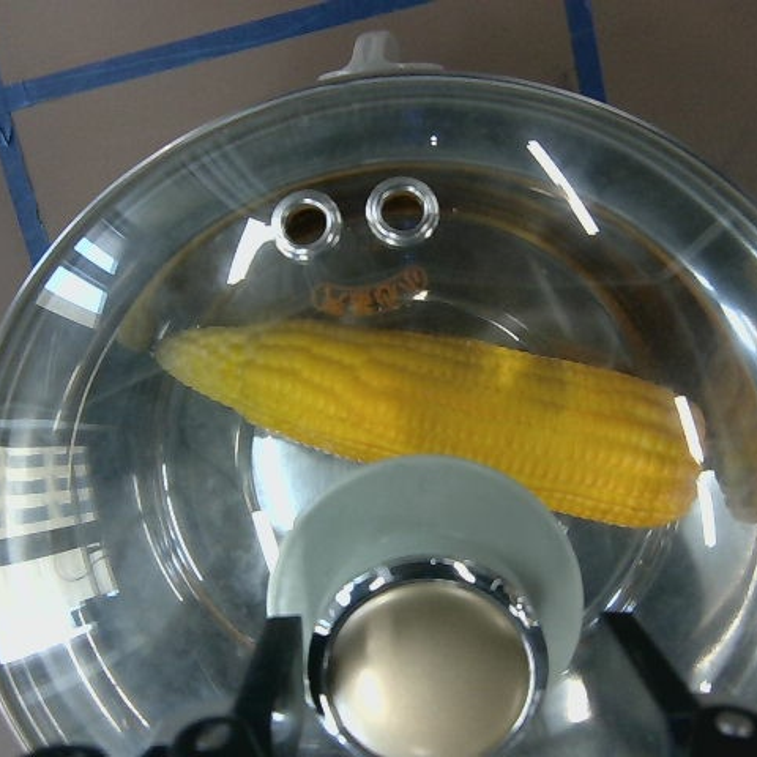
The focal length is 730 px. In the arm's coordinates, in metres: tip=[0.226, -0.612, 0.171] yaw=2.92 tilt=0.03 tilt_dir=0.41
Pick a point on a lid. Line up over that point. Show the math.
Lid: at (486, 272)
Where the gripper would land: (448, 647)
Gap right in the picture ≈ 0.018 m
Gap up in the picture ≈ 0.084 m
Picture right, in the arm's axes = (cos(yaw), sin(yaw)) = (cos(2.92), sin(2.92)) = (-0.976, 0.220)
Picture up, in the arm's axes = (-sin(yaw), cos(yaw)) = (-0.220, -0.976)
Move = gap right · picture right + gap up · picture up = 0.018 · (-0.976, 0.220) + 0.084 · (-0.220, -0.976) = (-0.036, -0.078) m
Goal = tip + move = (0.226, -0.612) + (-0.036, -0.078) = (0.190, -0.690) m
Length of the move = √((-0.036)² + (-0.078)²) = 0.086 m
Lined up before the move (within 0.02 m)? 0.086 ≥ 0.02, so no
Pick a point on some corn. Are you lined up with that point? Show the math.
Corn: at (590, 437)
Where the gripper would land: (448, 647)
Gap right in the picture ≈ 0.047 m
Gap up in the picture ≈ 0.032 m
Picture right, in the arm's axes = (cos(yaw), sin(yaw)) = (cos(2.92), sin(2.92)) = (-0.976, 0.220)
Picture up, in the arm's axes = (-sin(yaw), cos(yaw)) = (-0.220, -0.976)
Move = gap right · picture right + gap up · picture up = 0.047 · (-0.976, 0.220) + 0.032 · (-0.220, -0.976) = (-0.053, -0.021) m
Goal = tip + move = (0.226, -0.612) + (-0.053, -0.021) = (0.173, -0.633) m
Length of the move = √((-0.053)² + (-0.021)²) = 0.057 m
Lined up (within 0.02 m)? 0.057 ≥ 0.02, so no
